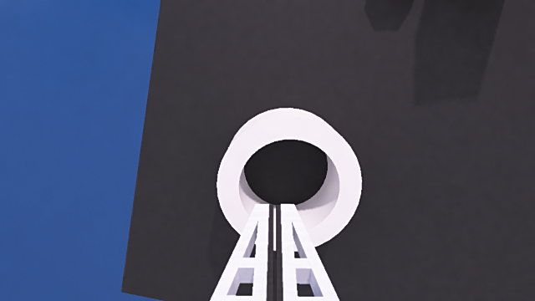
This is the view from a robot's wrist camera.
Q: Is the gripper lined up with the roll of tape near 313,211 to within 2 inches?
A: no
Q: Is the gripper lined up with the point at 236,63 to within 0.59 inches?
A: no
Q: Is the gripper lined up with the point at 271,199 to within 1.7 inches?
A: no
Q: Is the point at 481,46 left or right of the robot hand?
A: right
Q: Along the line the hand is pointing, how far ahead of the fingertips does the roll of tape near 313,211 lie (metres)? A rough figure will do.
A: roughly 0.11 metres
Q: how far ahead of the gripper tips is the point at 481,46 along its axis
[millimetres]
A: roughly 171 millimetres
